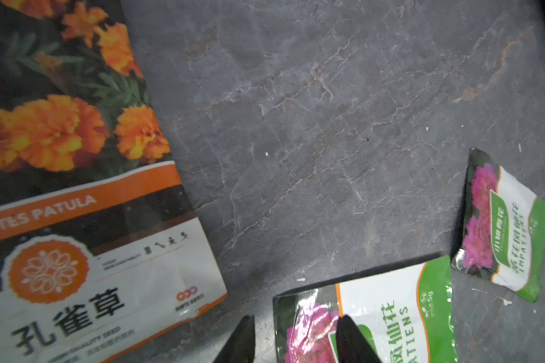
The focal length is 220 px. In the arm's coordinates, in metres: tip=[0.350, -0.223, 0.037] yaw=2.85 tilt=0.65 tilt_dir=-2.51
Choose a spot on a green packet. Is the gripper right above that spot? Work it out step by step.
Green packet: pixel (398, 304)
Spot straight below the gripper: (271, 296)
Offset right in the picture ≈ 0.096 m
Offset up in the picture ≈ -0.019 m
Picture right, in the arm's axes = (cos(yaw), sin(yaw)) = (cos(2.85), sin(2.85)) = (-0.958, 0.287)
Picture up, in the arm's axes = (-sin(yaw), cos(yaw)) = (-0.287, -0.958)
Move = offset right · picture right + offset up · picture up = 0.096 · (-0.958, 0.287) + (-0.019) · (-0.287, -0.958) = (-0.087, 0.046) m
New position = tip + move = (0.350, -0.223) + (-0.087, 0.046) = (0.263, -0.177) m
Length of the move = √((-0.087)² + 0.046²) = 0.098 m
Lined up (within 0.02 m)? 0.098 ≥ 0.02, so no
